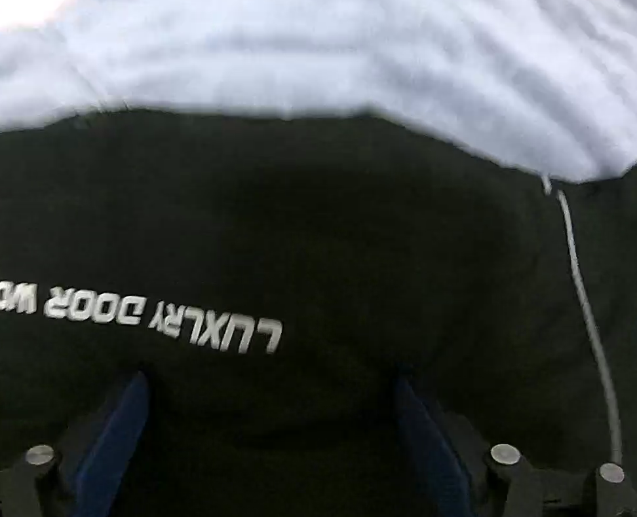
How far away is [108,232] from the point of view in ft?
0.35

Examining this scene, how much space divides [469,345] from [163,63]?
0.13 metres

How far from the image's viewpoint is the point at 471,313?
11.4 centimetres

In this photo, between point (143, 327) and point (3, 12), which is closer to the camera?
point (143, 327)

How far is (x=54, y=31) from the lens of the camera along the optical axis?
12.3cm

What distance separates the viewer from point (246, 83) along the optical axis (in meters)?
0.11

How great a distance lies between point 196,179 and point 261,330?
4.7 centimetres

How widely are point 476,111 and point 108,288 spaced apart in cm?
12.3

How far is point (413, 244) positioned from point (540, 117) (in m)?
0.06

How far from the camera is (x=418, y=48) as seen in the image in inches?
4.44

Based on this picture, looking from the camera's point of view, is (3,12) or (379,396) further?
(3,12)

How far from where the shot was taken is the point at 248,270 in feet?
0.36

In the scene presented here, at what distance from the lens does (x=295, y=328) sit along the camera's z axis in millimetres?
107

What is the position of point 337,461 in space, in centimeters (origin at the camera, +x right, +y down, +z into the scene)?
(0.6, 5.7, 10.3)

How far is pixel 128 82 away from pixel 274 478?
0.427ft

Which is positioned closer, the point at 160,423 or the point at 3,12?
the point at 160,423

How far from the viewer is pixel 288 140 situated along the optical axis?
4.50 inches

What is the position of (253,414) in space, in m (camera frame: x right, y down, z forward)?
(-0.017, 0.043, 0.104)

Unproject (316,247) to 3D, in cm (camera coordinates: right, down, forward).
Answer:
(0.0, -0.3, 11.2)

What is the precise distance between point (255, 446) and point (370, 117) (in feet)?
0.34

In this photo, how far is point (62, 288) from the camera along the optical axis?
3.97 inches
